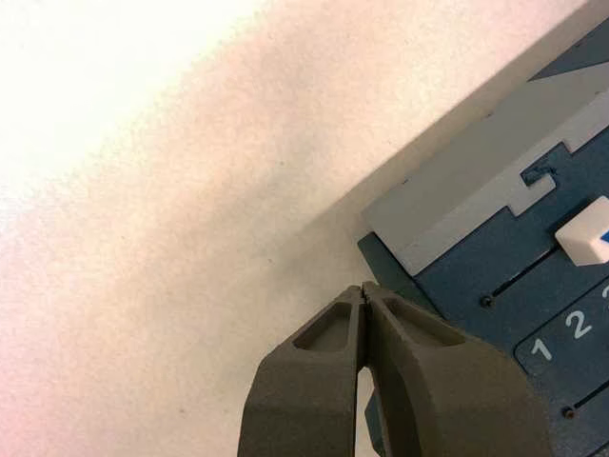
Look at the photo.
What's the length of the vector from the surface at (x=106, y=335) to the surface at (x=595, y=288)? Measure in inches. Approx. 8.8 inches
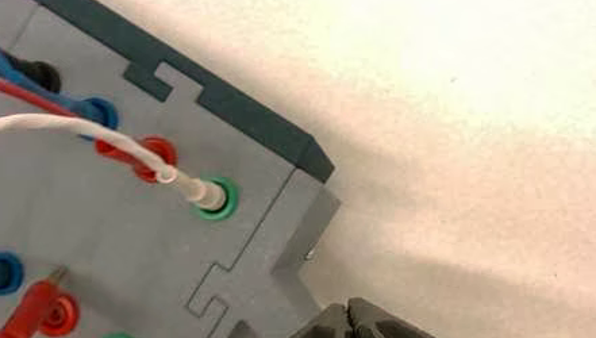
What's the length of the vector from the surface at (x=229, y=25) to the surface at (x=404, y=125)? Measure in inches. Approx. 3.6 inches
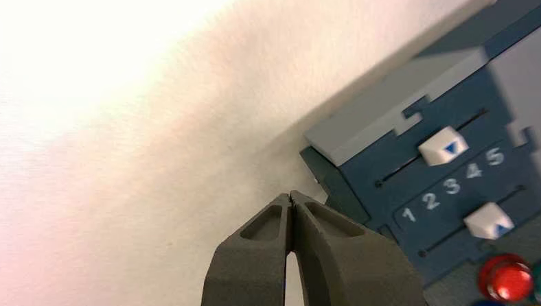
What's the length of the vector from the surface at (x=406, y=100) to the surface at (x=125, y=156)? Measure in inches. Approx. 8.1 inches
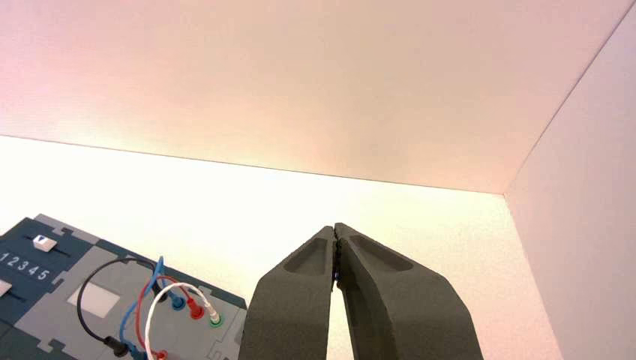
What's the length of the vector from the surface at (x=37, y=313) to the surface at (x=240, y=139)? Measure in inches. Approx. 13.8 inches
